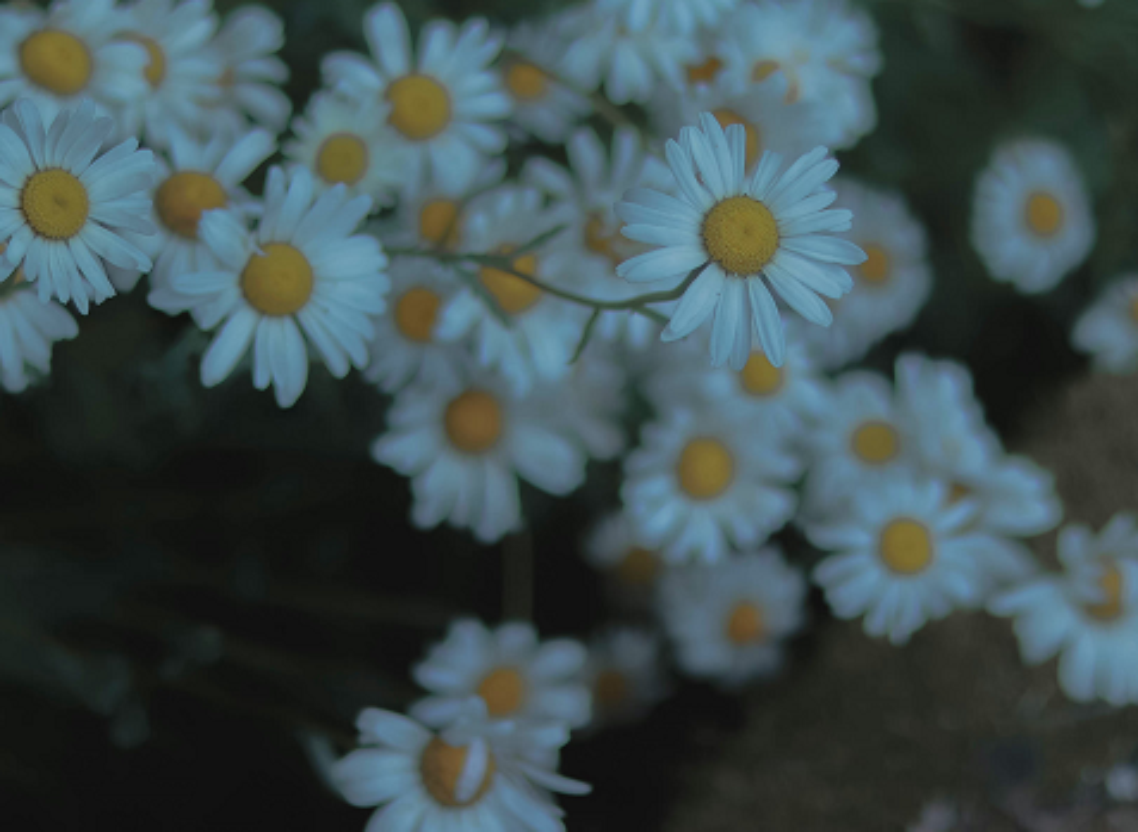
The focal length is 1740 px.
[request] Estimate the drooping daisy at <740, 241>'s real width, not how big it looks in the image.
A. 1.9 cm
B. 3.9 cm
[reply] B.
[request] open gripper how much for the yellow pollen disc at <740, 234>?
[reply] 1.3 cm
